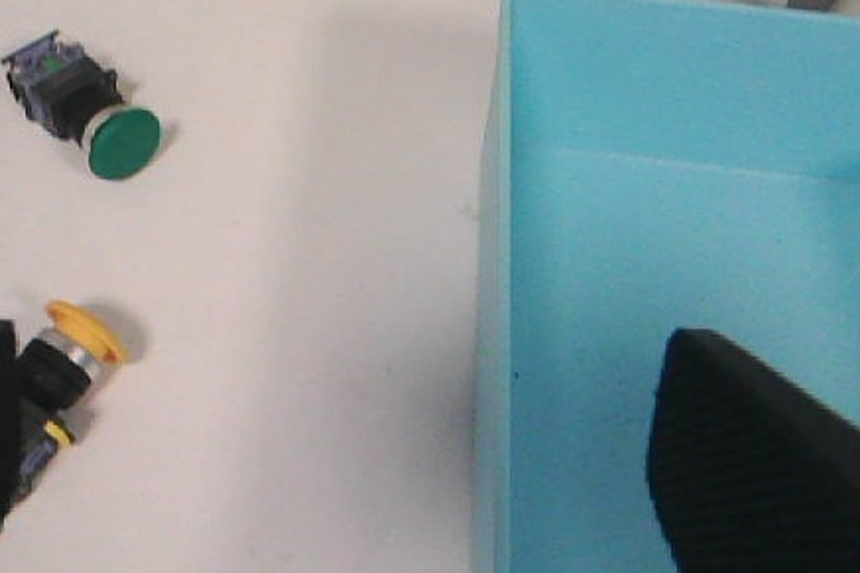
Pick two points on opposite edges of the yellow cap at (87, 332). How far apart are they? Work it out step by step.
Real size ≈ 3.7 cm
Opposite edges: (48, 303), (126, 360)
Size in pixels = √((126 - 48)² + (360 - 303)²) = 97 px
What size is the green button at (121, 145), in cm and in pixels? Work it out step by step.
Real size ≈ 3.7 cm
Opposite edges: (94, 173), (152, 114)
Size in pixels = √((152 - 94)² + (173 - 114)²) = 83 px
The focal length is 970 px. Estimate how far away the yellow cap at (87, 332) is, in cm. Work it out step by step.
Distance = focal length · real size / size in pixels = 970 · 3.7 / 97 = 37.0 cm
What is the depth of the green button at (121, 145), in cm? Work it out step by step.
Distance = focal length · real size / size in pixels = 970 · 3.7 / 83 = 43.2 cm
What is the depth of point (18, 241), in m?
0.432
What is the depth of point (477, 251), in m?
0.442
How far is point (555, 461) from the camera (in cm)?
38.3
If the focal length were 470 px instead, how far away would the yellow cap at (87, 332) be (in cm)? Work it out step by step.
Distance = focal length · real size / size in pixels = 470 · 3.7 / 97 = 17.9 cm
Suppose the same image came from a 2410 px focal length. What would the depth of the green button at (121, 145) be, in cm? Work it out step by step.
Distance = focal length · real size / size in pixels = 2410 · 3.7 / 83 = 107.4 cm
